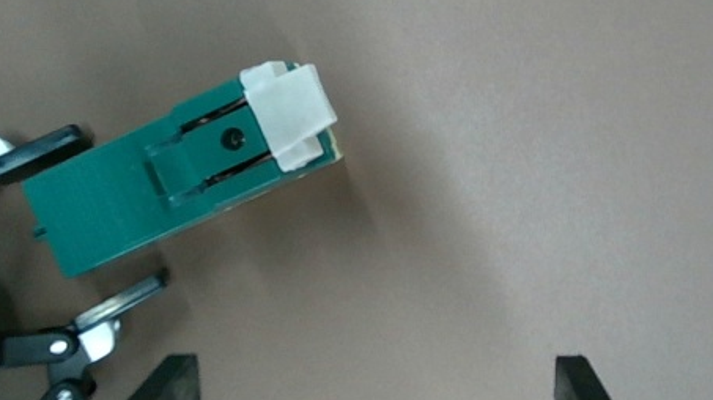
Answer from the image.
How far is the ribbed green rectangular load switch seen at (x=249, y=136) from where the picture was taken? Tell me briefly.
=> 22.6 cm or so.
The gripper must shift which way to line up with the ribbed green rectangular load switch, left or right? Tell me briefly.
=> Left!
